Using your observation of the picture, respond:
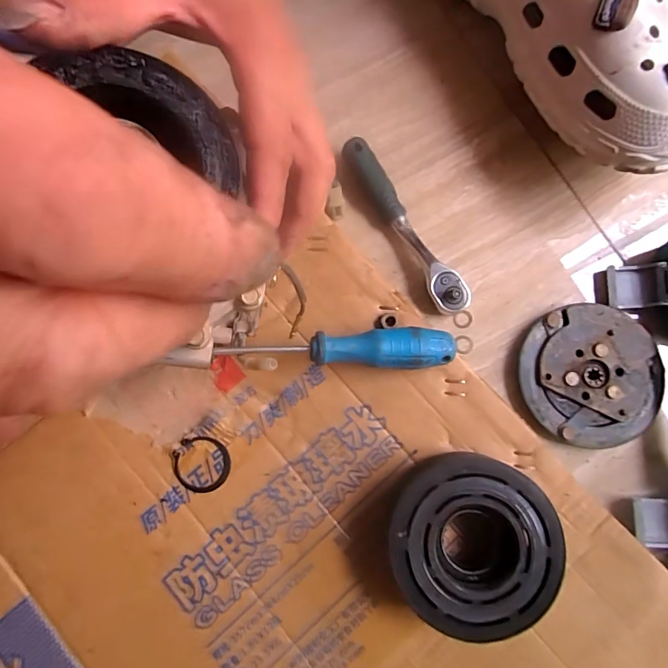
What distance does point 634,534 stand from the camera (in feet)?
0.94

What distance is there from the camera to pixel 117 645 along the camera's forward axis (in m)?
0.28

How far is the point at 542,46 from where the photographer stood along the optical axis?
0.29 m

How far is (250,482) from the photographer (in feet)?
0.99

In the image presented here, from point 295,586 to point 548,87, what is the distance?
14.76 inches

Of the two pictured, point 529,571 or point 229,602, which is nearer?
point 529,571

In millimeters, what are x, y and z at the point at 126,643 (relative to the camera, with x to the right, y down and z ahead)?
(-135, 202, 283)

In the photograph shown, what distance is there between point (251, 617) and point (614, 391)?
0.949ft

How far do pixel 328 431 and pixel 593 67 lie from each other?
287mm

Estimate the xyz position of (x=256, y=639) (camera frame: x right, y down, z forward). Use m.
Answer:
(-0.050, 0.199, 0.282)

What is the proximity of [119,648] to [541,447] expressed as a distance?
30.9 cm

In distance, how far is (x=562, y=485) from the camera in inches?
11.61

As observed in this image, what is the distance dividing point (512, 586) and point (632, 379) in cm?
16.3

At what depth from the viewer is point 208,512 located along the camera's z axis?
29.7 cm

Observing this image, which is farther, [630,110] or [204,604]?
[204,604]

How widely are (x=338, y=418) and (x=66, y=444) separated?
188 mm

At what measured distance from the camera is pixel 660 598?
273 mm

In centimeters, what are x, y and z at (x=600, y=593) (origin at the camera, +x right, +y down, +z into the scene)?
(17.2, 16.8, 28.0)

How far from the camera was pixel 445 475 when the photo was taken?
10.39 inches

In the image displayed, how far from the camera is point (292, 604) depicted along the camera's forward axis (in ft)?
0.94
